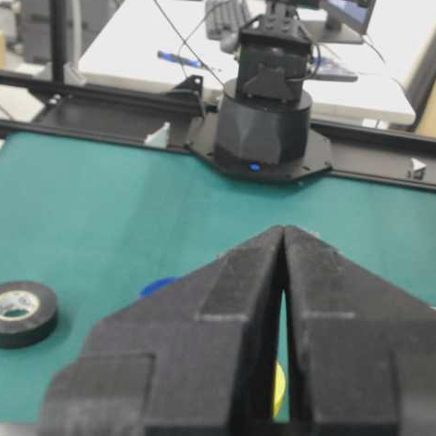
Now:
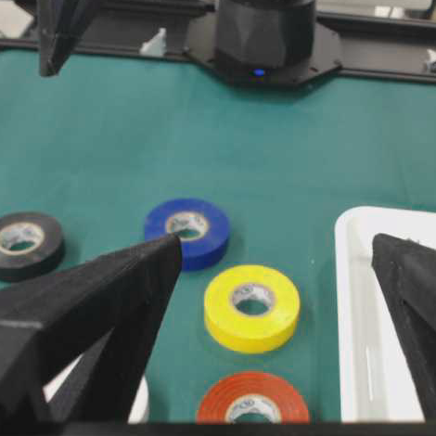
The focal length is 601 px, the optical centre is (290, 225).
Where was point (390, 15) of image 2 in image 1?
[376, 126]
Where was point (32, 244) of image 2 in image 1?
[26, 312]
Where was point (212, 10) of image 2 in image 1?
[214, 110]
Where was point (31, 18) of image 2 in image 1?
[42, 105]
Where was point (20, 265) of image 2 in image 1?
[13, 331]
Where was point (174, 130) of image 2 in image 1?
[171, 215]
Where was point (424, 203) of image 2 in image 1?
hidden
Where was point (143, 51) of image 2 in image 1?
[147, 142]
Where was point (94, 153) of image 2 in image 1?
[93, 231]
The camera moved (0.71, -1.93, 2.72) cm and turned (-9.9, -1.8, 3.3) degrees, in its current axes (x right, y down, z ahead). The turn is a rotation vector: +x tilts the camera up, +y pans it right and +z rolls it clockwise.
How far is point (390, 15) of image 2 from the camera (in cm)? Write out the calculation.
Same point in image 1: (376, 126)
Lens distortion: small
Without the rotation = (376, 126) rotated by (9.9, 1.8, -3.3) degrees = (391, 9)
Shift in y = 9 − 15 = -6 px, too small to triangulate
Depth ≈ 120.2 cm
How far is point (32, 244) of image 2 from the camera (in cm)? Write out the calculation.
Same point in image 1: (26, 312)
Lens distortion: small
Without the rotation = (26, 312) rotated by (9.9, 1.8, -3.3) degrees = (54, 221)
Shift in y = 221 − 244 = -23 px
Pixels from centre = 221 − 225 = -4 px
Depth = (focal length × move down − pixels from centre × move ahead) ÷ shift = (601 × (-1.93) − (-4) × 2.72) ÷ (-23) = (-1159.93 − (-10.88)) ÷ (-23) = -1149.05 ÷ (-23) = 50.0 cm
